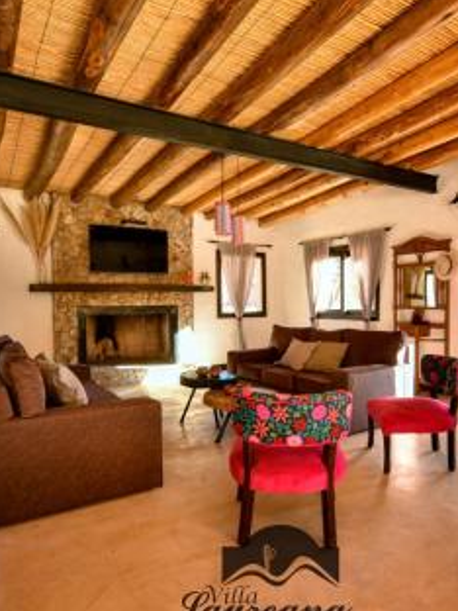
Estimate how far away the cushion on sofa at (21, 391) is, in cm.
240.6
